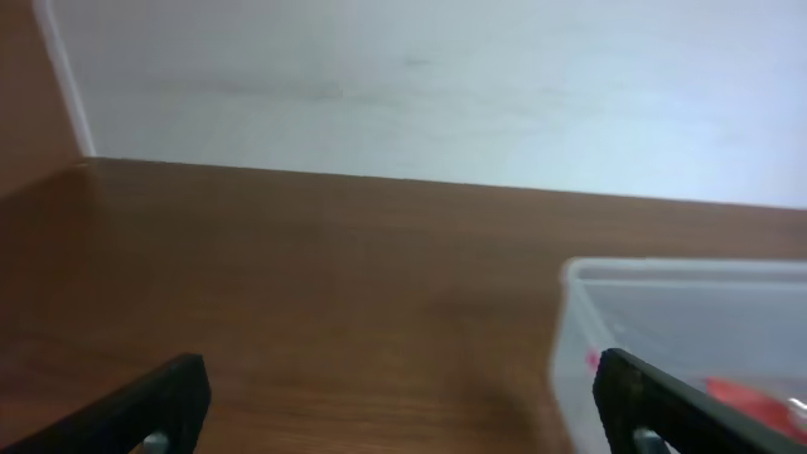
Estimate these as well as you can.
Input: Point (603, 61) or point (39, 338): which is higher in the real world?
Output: point (603, 61)
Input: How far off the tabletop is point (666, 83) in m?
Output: 0.165
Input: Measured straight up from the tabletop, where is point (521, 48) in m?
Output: 0.196
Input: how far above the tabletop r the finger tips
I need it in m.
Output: 0.173
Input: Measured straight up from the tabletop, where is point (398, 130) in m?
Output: 0.074
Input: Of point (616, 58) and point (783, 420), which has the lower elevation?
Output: point (783, 420)
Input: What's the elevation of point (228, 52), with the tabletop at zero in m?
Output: 0.171
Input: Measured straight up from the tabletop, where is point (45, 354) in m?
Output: 0.000
